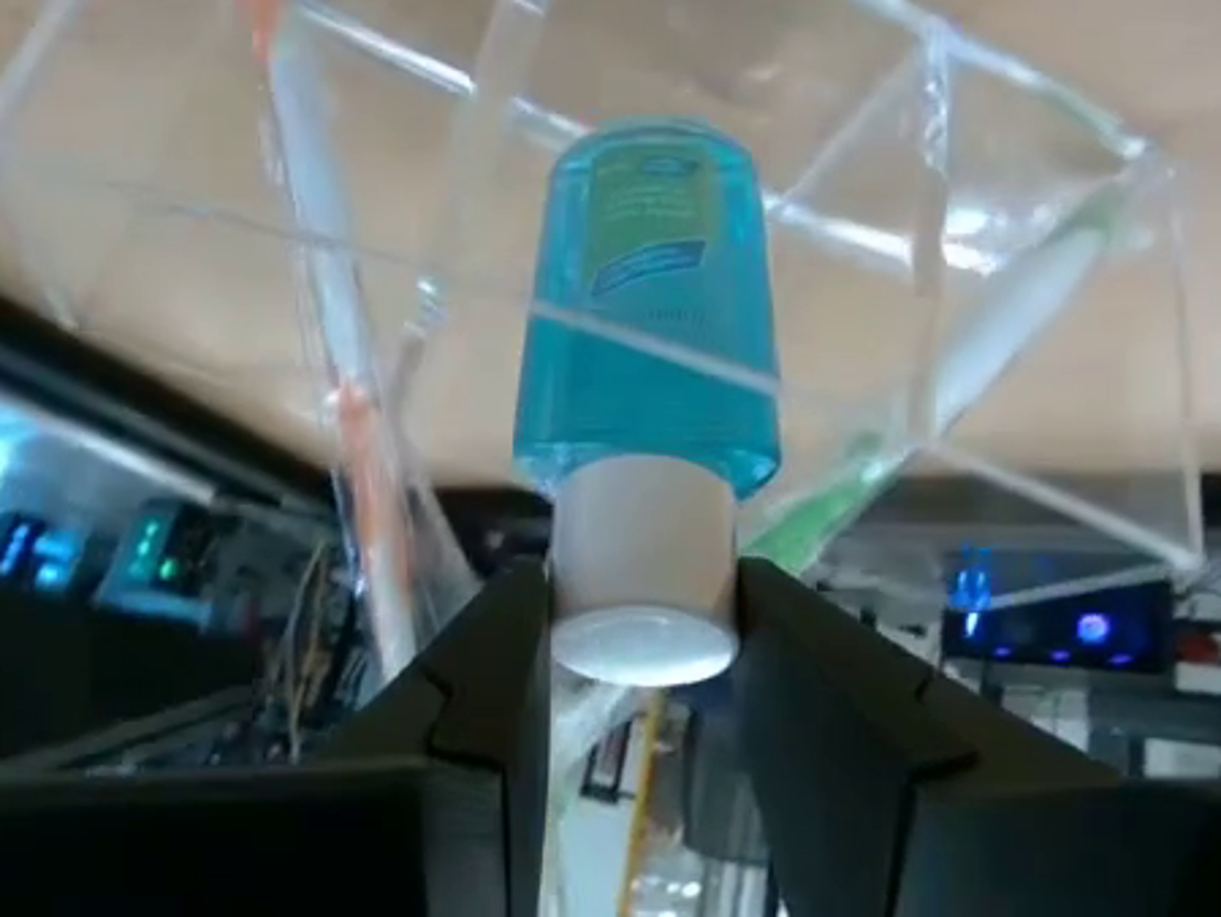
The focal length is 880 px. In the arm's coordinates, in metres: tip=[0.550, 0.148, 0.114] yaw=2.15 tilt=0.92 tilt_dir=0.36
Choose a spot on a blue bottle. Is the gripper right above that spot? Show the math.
Blue bottle: pixel (649, 307)
Going straight down, the gripper lands at: (724, 265)
Gap right in the picture ≈ -0.009 m
Gap up in the picture ≈ 0.007 m, after correcting for the viewing angle (in raw pixels, the point is below the landing spot)
Picture right, in the arm's axes = (cos(yaw), sin(yaw)) = (cos(2.15), sin(2.15)) = (-0.547, 0.837)
Picture up, in the arm's axes = (-sin(yaw), cos(yaw)) = (-0.837, -0.547)
Move = gap right × picture right + gap up × picture up = -0.009 × (-0.547, 0.837) + 0.007 × (-0.837, -0.547) = (-0.001, -0.011) m
Goal = tip + move = (0.550, 0.148) + (-0.001, -0.011) = (0.549, 0.137) m
Length of the move = √((-0.001)² + (-0.011)²) = 0.011 m
Lined up (within 0.02 m)? 0.011 < 0.02, so yes
